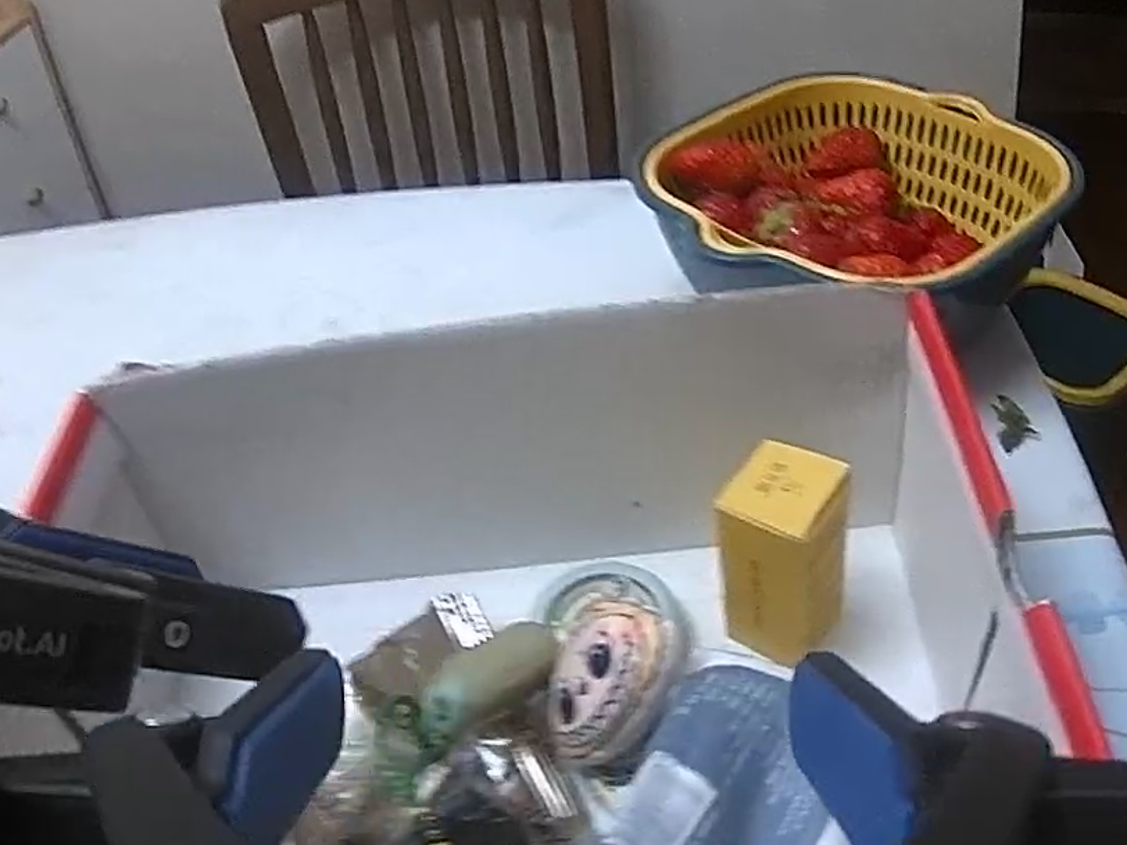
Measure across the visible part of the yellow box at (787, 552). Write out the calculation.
True size ≈ 3.8 cm
Endpoints: (720, 549), (843, 555)
Size in the image = sqrt((843 - 720)^2 + (555 - 549)^2) = 123 px
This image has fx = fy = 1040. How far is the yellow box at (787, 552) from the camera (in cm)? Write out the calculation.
Depth = focal length * true size / size in the image = 1040 * 3.8 / 123 = 32.1 cm
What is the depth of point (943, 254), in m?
0.420
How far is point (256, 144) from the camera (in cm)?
134.5
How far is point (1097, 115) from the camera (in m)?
2.179
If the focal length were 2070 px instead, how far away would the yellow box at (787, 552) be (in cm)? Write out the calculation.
Depth = focal length * true size / size in the image = 2070 * 3.8 / 123 = 64.0 cm
